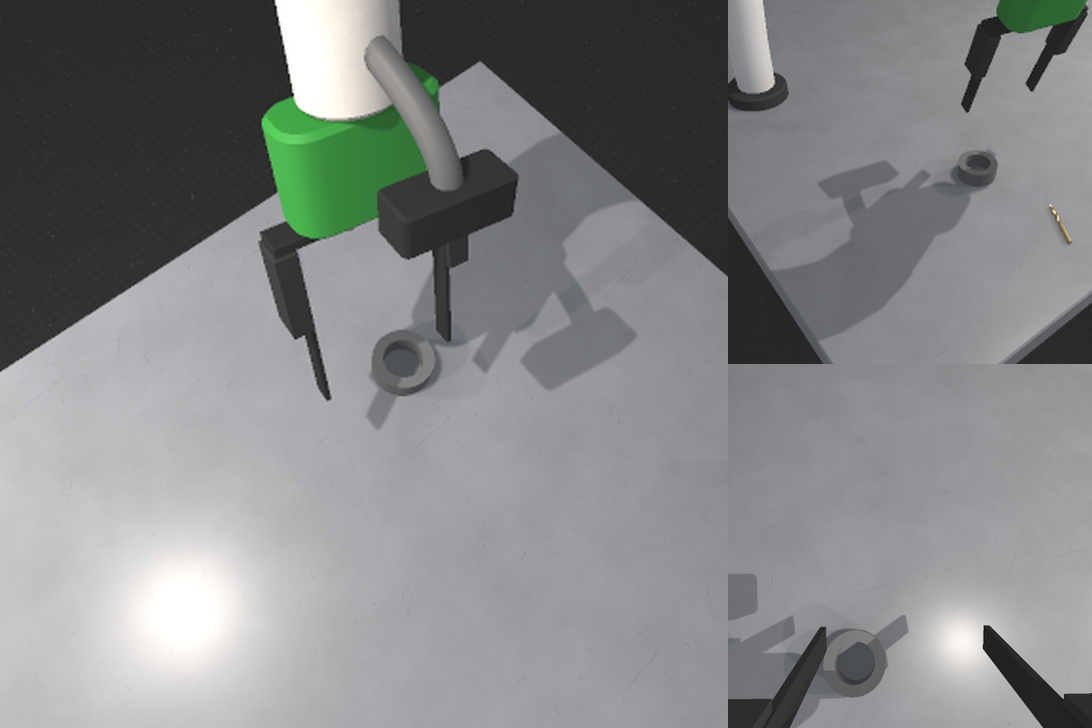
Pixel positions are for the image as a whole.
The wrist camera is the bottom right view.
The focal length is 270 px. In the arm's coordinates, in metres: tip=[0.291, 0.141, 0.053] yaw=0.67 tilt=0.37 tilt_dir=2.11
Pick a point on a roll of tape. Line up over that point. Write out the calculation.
Roll of tape: at (845, 682)
Spot straight below the gripper: (893, 632)
Gap right in the image: about -0.040 m
Gap up in the image: about -0.036 m
Image right, in the arm's axes = (cos(yaw), sin(yaw)) = (cos(0.67), sin(0.67)) = (0.784, 0.621)
Image up, in the arm's axes = (-sin(yaw), cos(yaw)) = (-0.621, 0.784)
Move = gap right * image right + gap up * image up = -0.040 * (0.784, 0.621) + (-0.036) * (-0.621, 0.784) = (-0.009, -0.053) m
New position = tip + move = (0.291, 0.141) + (-0.009, -0.053) = (0.282, 0.088) m
Distance to move = sqrt((-0.009)^2 + (-0.053)^2) = 0.054 m
Already lined up (within 0.02 m)? 0.054 >= 0.02, so no
